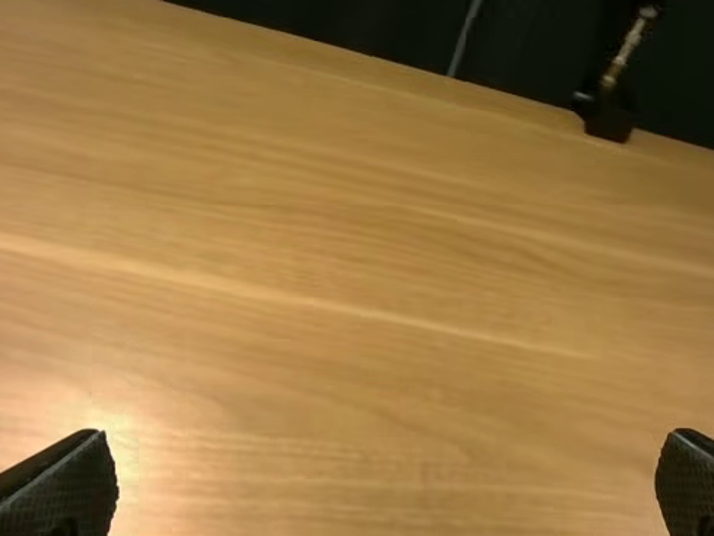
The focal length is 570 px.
1. Need depth of point (304,66) from the camera. A rough figure will do.
Maybe 20 inches.
2. farther from camera: point (149,427) than point (352,9)? Reply YES or NO.
NO.
3. Compute the depth of point (307,246) in camera coordinates. A rough figure will do.
Maybe 13 inches.
4. farther from camera: point (228,129) than point (501,83)? Reply YES or NO.
NO.
5. Judging from the image, how far is point (307,246) from point (470,41)? A rough figure will do.
~14 inches
6. Camera distance of point (470,41)? A rough figure will do.
Looks like 23 inches.
